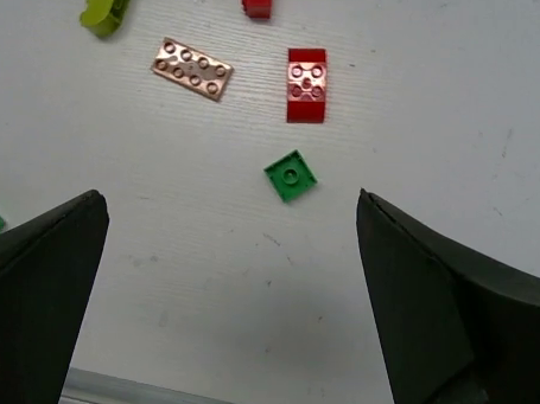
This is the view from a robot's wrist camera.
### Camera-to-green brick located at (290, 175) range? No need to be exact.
approximately 380 millimeters

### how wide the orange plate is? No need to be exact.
approximately 32 millimeters

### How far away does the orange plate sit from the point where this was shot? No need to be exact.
approximately 394 millimeters

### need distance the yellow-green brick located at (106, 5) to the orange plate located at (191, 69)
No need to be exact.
approximately 85 millimeters

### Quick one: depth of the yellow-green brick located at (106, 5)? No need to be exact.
approximately 377 millimeters

